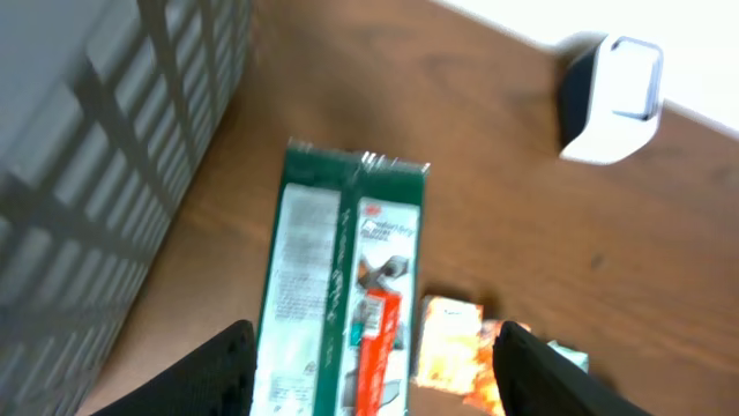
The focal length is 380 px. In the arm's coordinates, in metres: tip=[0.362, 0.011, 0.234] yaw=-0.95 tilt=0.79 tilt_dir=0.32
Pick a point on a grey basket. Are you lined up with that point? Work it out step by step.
Grey basket: at (113, 111)
Where the gripper would land if it went straight down: (288, 324)
Offset right in the image ≈ -0.081 m
Offset up in the image ≈ 0.071 m
Image right, in the arm's axes = (cos(yaw), sin(yaw)) = (cos(-0.95), sin(-0.95)) = (0.582, -0.813)
Image up, in the arm's axes = (-sin(yaw), cos(yaw)) = (0.813, 0.582)
Move = offset right · image right + offset up · image up = -0.081 · (0.582, -0.813) + 0.071 · (0.813, 0.582) = (0.011, 0.107) m
Target = tip + move = (0.362, 0.011) + (0.011, 0.107) = (0.373, 0.118) m
Length of the move = √(0.011² + 0.107²) = 0.108 m
Lined up (within 0.02 m)? 0.108 ≥ 0.02, so no
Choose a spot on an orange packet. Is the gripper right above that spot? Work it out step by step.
Orange packet: at (381, 301)
Where the gripper would land if it went straight down: (288, 324)
Offset right in the image ≈ 0.080 m
Offset up in the image ≈ 0.021 m
Image right, in the arm's axes = (cos(yaw), sin(yaw)) = (cos(-0.95), sin(-0.95)) = (0.582, -0.813)
Image up, in the arm's axes = (-sin(yaw), cos(yaw)) = (0.813, 0.582)
Move = offset right · image right + offset up · image up = 0.080 · (0.582, -0.813) + 0.021 · (0.813, 0.582) = (0.064, -0.053) m
Target = tip + move = (0.362, 0.011) + (0.064, -0.053) = (0.426, -0.042) m
Length of the move = √(0.064² + (-0.053)²) = 0.083 m
Lined up (within 0.02 m)? 0.083 ≥ 0.02, so no
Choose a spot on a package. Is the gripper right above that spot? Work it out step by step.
Package: at (350, 203)
Where the gripper would land if it went straight down: (288, 324)
Offset right in the image ≈ 0.050 m
Offset up in the image ≈ 0.109 m
Image right, in the arm's axes = (cos(yaw), sin(yaw)) = (cos(-0.95), sin(-0.95)) = (0.582, -0.813)
Image up, in the arm's axes = (-sin(yaw), cos(yaw)) = (0.813, 0.582)
Move = offset right · image right + offset up · image up = 0.050 · (0.582, -0.813) + 0.109 · (0.813, 0.582) = (0.118, 0.023) m
Target = tip + move = (0.362, 0.011) + (0.118, 0.023) = (0.480, 0.034) m
Length of the move = √(0.118² + 0.023²) = 0.120 m
Lined up (within 0.02 m)? 0.120 ≥ 0.02, so no
